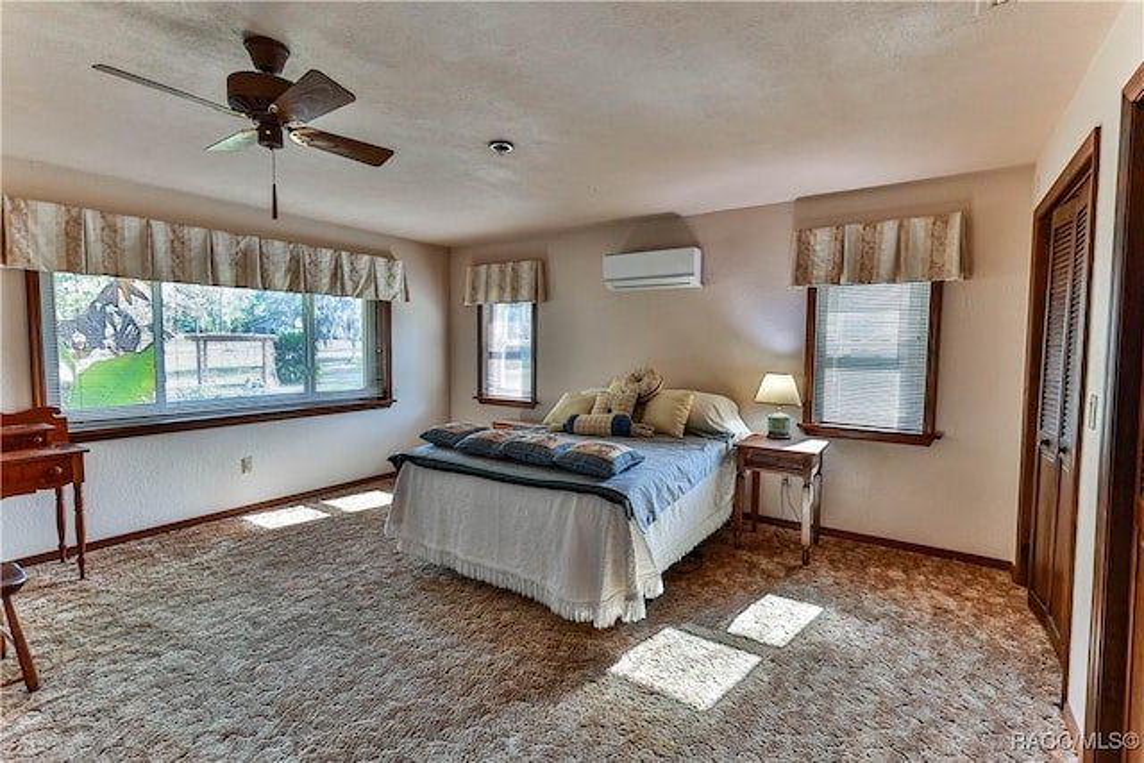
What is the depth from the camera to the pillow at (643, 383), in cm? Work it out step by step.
Edge pixels: (628, 392), (655, 370)
True size parallel to the image plane ≈ 26.0 cm
Apparent size = √((655 − 628)² + (392 − 370)²) = 35 px
Focal length ≈ 540 px
Distance from the camera = focal length × true size / apparent size = 540 × 26.0 / 35 = 401.1 cm
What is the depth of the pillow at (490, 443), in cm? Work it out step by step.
Edge pixels: (455, 448), (517, 433)
True size parallel to the image plane ≈ 36.9 cm
Apparent size = √((517 − 455)² + (448 − 433)²) = 64 px
Distance from the camera = focal length × true size / apparent size = 540 × 36.9 / 64 = 311.3 cm
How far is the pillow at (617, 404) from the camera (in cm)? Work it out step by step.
Edge pixels: (593, 402), (636, 404)
True size parallel to the image plane ≈ 31.8 cm
Apparent size = √((636 − 593)² + (404 − 402)²) = 43 px
Distance from the camera = focal length × true size / apparent size = 540 × 31.8 / 43 = 399.3 cm
